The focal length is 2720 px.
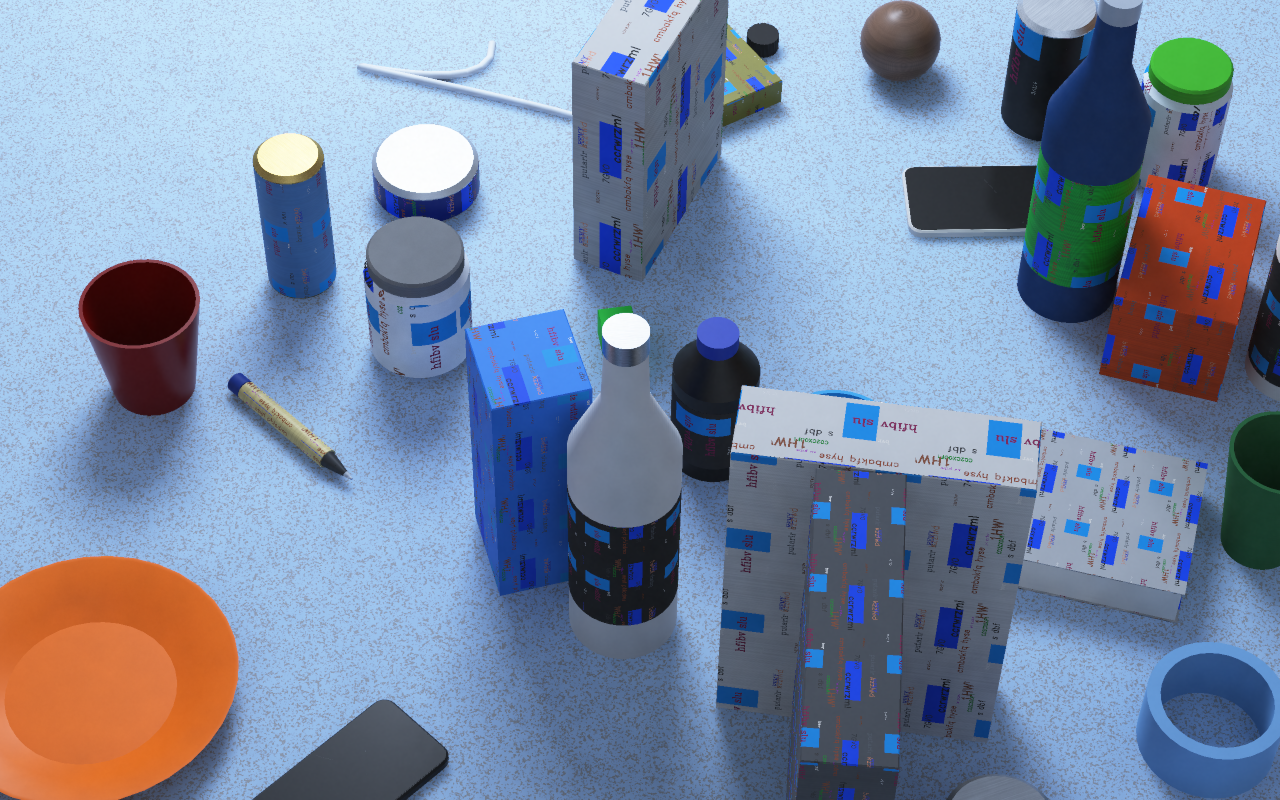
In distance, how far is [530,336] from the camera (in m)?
1.808

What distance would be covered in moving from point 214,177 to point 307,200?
0.194 m

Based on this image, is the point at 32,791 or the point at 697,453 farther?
the point at 697,453

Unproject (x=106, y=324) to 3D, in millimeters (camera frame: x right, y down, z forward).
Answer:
(-397, -56, 2018)

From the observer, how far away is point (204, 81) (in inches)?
89.05

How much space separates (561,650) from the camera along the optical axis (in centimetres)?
189.5

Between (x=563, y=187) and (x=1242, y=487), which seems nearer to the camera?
(x=1242, y=487)

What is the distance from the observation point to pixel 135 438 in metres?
2.014

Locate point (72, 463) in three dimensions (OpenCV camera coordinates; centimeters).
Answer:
(-41.8, 4.7, 199.8)

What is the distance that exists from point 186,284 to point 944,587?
2.065 ft

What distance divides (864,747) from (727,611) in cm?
29.6

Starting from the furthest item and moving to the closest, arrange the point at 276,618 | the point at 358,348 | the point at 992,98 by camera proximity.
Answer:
the point at 992,98 → the point at 358,348 → the point at 276,618

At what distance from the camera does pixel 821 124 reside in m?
2.237

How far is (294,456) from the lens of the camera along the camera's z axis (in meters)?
2.004

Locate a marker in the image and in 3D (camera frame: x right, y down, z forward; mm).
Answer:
(286, 424), at (-261, 18, 2005)

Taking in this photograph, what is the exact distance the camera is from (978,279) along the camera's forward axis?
2.127 m

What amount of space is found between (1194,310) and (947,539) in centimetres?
40.2

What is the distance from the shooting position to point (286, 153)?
2.019 metres
